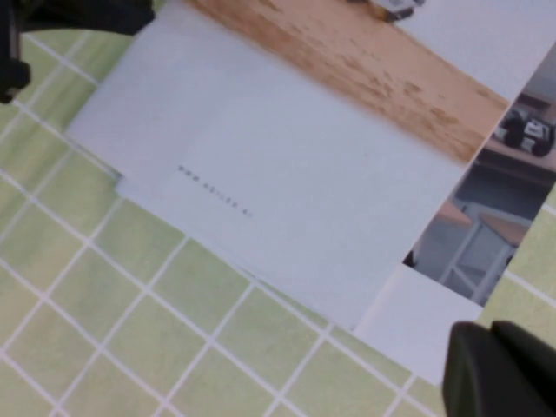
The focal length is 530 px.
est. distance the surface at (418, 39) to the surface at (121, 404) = 265 mm
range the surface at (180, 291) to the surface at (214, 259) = 26 mm
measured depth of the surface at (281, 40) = 319 mm
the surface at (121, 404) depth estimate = 293 mm
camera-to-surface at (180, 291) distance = 298 mm
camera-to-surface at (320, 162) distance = 298 mm
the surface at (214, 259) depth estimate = 298 mm
